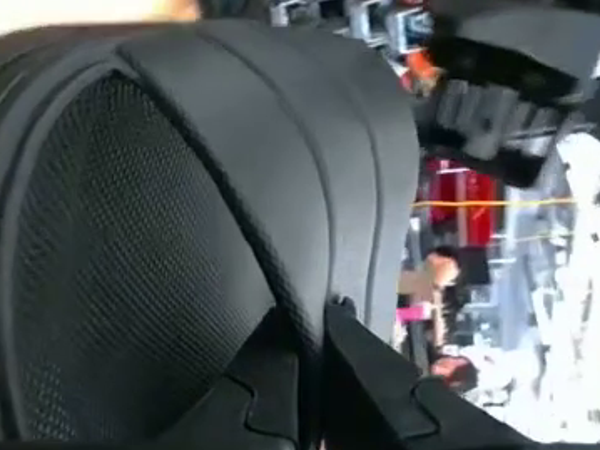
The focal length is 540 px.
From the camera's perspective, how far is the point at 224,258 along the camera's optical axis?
139 mm

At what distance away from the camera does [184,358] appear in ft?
0.426

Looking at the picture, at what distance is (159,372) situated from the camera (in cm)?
12.5

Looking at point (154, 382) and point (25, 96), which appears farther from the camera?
point (154, 382)

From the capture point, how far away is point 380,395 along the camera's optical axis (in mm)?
68

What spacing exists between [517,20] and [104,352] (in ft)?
0.538

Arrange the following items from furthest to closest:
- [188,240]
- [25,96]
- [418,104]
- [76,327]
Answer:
1. [418,104]
2. [188,240]
3. [76,327]
4. [25,96]

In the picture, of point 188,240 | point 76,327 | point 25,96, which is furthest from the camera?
point 188,240

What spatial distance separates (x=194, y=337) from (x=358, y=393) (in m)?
0.070

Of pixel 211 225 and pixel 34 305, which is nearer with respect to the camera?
pixel 34 305

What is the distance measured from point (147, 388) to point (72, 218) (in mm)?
44

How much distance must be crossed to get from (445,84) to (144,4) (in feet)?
0.895

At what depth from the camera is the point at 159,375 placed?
0.409 feet

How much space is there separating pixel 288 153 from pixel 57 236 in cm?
4.8

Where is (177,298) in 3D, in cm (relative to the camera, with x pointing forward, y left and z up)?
(13.0, 3.0, -1.8)

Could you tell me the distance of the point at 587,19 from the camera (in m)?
0.188

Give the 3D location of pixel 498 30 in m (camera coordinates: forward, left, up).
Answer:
(0.185, -0.065, 0.064)

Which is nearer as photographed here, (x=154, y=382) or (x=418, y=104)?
(x=154, y=382)

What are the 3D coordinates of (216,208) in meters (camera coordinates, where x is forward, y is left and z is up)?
(0.137, 0.022, 0.004)

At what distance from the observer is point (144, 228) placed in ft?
0.402

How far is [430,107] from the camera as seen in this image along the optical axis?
237 mm

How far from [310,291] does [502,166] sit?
16.2cm

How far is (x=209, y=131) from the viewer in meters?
0.087
